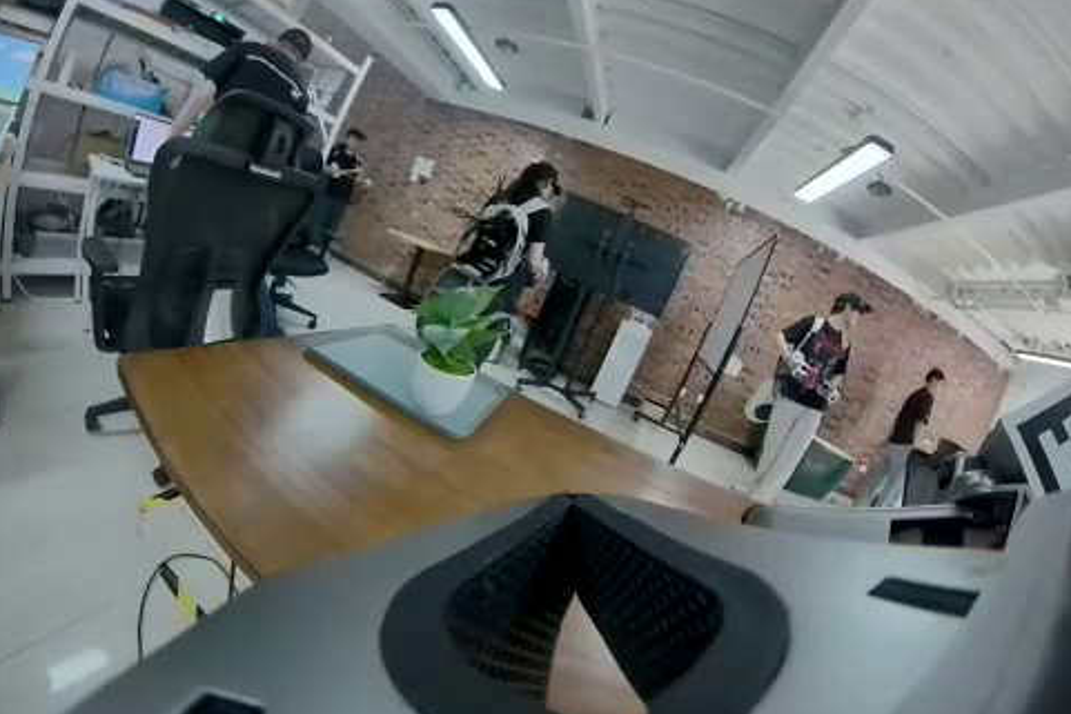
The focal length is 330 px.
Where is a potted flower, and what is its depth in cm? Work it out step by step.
Pixel: (459, 330)
Endpoints: (454, 408), (465, 288)
Span in the image = √((465 - 454)² + (408 - 288)²) = 121 px
Physical span ≈ 18.9 cm
Distance from the camera = focal length · physical span / span in the image = 330 · 18.9 / 121 = 51.5 cm
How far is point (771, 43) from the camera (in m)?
1.60
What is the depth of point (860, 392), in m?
3.20
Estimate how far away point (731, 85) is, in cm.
222.9
